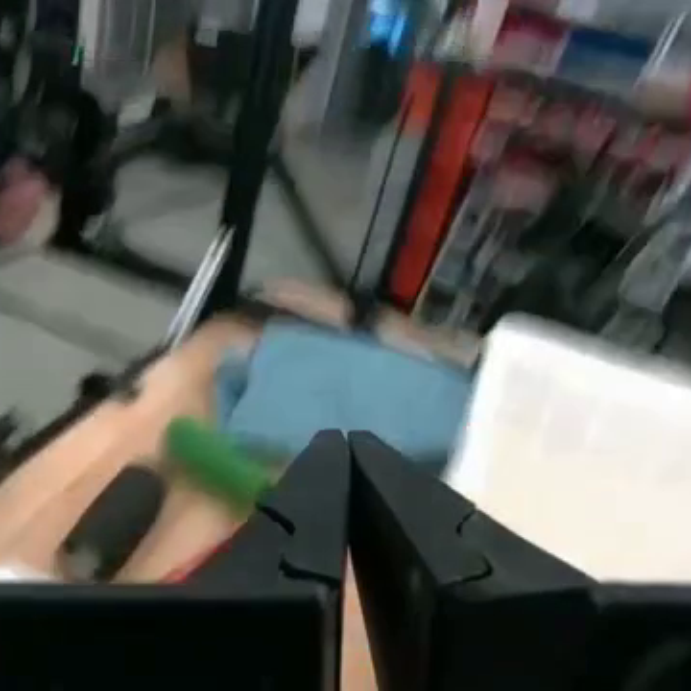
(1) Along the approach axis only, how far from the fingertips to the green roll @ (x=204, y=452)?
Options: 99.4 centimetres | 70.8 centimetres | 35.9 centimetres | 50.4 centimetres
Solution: 35.9 centimetres
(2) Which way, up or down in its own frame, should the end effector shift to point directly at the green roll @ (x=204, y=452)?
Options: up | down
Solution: down
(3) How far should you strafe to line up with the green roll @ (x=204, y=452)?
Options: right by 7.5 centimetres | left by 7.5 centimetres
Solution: left by 7.5 centimetres
